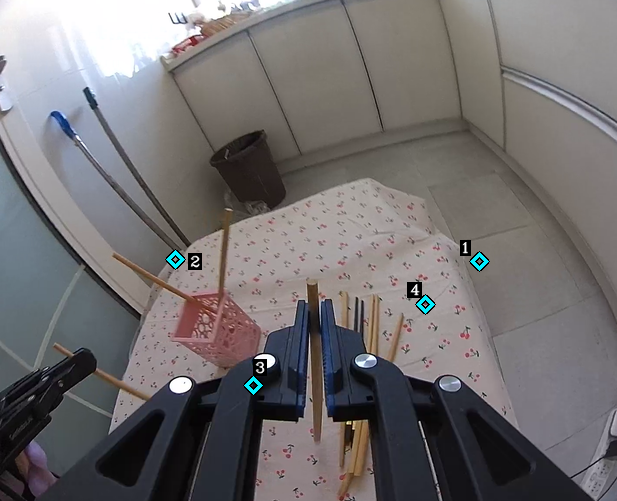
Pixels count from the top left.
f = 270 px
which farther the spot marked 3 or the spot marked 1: the spot marked 1
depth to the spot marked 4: 32.6 centimetres
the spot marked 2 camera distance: 67.2 centimetres
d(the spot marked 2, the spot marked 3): 70.2 centimetres
